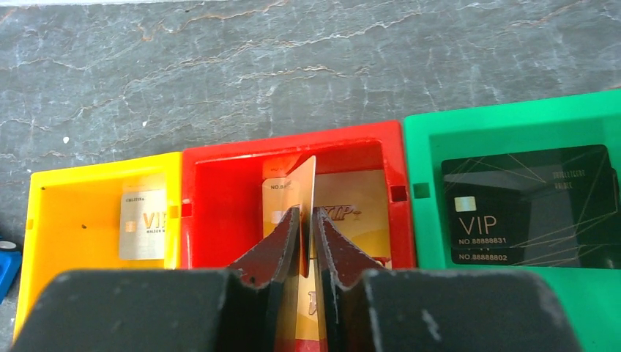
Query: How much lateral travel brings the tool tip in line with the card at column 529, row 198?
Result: right 5 in
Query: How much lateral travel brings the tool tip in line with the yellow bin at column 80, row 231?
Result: left 7 in
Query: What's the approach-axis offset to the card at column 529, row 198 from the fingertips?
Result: approximately 1 in
